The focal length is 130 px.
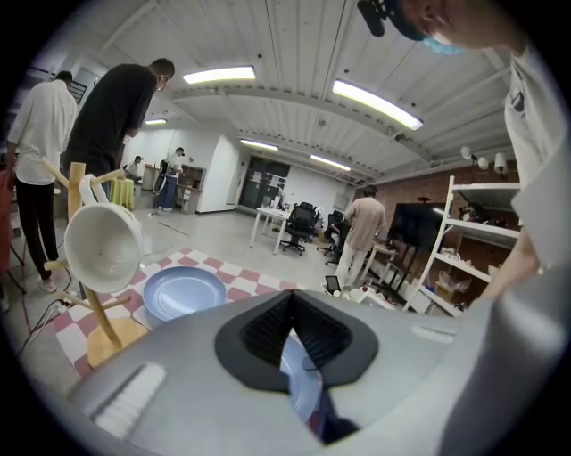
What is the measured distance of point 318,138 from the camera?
3178 millimetres

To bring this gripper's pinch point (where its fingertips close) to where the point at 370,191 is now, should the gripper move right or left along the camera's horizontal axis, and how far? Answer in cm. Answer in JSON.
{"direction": "right", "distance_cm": 113.2}

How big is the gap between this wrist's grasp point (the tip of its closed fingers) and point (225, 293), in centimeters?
38.7

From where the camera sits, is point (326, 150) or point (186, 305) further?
point (326, 150)

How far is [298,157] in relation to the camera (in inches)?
173.52

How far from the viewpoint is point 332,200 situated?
4.991 m

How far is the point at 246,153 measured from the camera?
16.244 feet

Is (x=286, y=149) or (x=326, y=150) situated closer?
(x=326, y=150)

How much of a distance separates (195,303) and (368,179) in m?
5.479

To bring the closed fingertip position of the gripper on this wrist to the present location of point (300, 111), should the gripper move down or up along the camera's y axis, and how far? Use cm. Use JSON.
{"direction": "up", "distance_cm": 244.7}

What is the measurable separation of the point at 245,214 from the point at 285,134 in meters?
3.305

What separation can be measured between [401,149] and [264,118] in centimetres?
328.4

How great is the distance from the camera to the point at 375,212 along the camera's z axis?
5.194ft

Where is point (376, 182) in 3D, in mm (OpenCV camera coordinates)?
(2858, -1444, 3765)

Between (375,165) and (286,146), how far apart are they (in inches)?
108.81

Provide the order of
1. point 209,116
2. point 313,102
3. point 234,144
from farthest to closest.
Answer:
point 234,144 > point 209,116 > point 313,102

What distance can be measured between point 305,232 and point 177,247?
2.405m

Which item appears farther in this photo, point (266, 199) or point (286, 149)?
point (286, 149)

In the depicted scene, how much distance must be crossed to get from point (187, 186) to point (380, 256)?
17.104ft

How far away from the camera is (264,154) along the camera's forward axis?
15.756 feet

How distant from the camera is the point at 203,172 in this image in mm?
3226

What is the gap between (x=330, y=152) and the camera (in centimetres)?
378.7

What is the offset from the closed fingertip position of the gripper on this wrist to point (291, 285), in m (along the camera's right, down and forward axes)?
(0.006, 0.217, 0.475)

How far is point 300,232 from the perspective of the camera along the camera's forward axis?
2923 millimetres

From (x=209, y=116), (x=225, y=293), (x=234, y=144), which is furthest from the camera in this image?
(x=234, y=144)

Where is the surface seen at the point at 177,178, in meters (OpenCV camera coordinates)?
(-3.242, -1.409, 3.137)

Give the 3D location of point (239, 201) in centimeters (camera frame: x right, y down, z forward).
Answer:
(-200.6, -103.2, 529.5)
